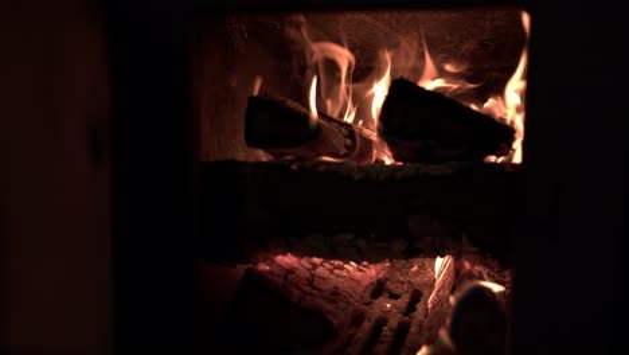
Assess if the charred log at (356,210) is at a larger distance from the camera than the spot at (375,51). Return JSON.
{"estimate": false}
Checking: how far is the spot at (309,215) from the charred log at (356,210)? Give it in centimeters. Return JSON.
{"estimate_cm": 4.4}
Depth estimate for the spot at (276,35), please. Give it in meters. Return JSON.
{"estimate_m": 0.759}
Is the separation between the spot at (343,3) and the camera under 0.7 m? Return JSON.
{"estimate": true}
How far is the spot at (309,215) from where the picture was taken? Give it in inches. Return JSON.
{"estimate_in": 25.0}
